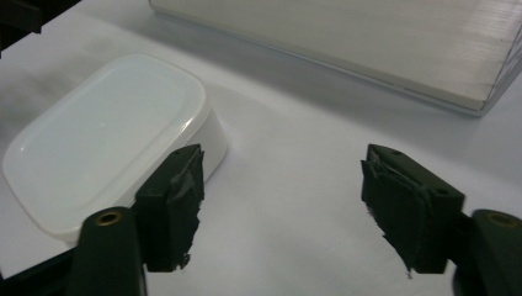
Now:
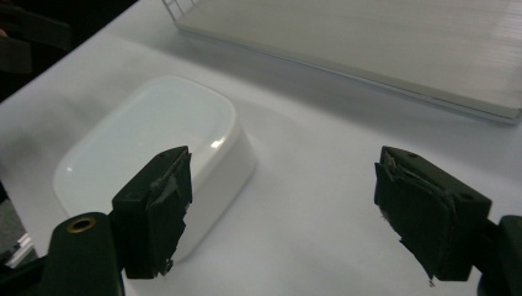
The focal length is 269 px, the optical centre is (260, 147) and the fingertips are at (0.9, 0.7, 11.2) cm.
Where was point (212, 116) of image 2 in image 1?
[180, 97]
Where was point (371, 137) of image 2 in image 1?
[345, 126]
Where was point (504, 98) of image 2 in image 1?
[471, 90]
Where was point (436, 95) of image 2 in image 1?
[408, 86]
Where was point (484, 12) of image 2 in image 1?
[455, 8]
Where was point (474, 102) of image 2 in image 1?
[443, 94]
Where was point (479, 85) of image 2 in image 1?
[449, 77]
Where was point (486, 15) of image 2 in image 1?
[458, 11]
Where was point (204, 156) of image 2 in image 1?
[170, 137]
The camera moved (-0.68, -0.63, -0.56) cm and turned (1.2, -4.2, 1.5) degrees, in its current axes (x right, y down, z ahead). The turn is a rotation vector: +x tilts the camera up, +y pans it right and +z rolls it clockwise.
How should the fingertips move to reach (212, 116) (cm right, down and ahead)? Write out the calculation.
Same point in image 1: (180, 97)
Lens distortion: small
Corrected for the turn = (180, 97) rotated by (-1.2, 4.2, -1.5) degrees = (200, 106)
Parallax in x = 200 - 212 = -12 px
Pixels from centre = 200 - 260 = -60 px
Depth = (focal length × move right - pixels from centre × move ahead) / parallax = (269 × (-0.68) - (-60) × (-0.56)) / (-12) = (-182.92 - 33.6) / (-12) = -216.52 / (-12) = 18.0 cm
Right of the camera = (x - centre x) × depth / focal length = (212 - 260) × 18.0 / 269 = -3.2 cm
Down from the camera = (y - centre y) × depth / focal length = (116 - 147) × 18.0 / 269 = -2.1 cm
Offset = (right, down, depth) - fingertips = (-3.2, -2.1, 18.0) - (0.9, 0.7, 11.2) = (-4.1, -2.8, 6.8) cm
Would the fingertips close on that exact spot? no
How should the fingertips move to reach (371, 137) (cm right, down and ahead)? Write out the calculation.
Same point in image 1: (345, 126)
Lens distortion: small
Corrected for the turn = (345, 126) rotated by (-1.2, 4.2, -1.5) degrees = (367, 129)
Parallax in y = 129 - 137 = -8 px, too small to triangulate
Depth ≈ 21.3 cm
Right of the camera = (x - centre x) × depth / focal length = (371 - 260) × 21.3 / 269 = 8.8 cm
Down from the camera = (y - centre y) × depth / focal length = (137 - 147) × 21.3 / 269 = -0.8 cm
Offset = (right, down, depth) - fingertips = (8.8, -0.8, 21.3) - (0.9, 0.7, 11.2) = (7.9, -1.5, 10.1) cm
Would the fingertips close on that exact spot? no
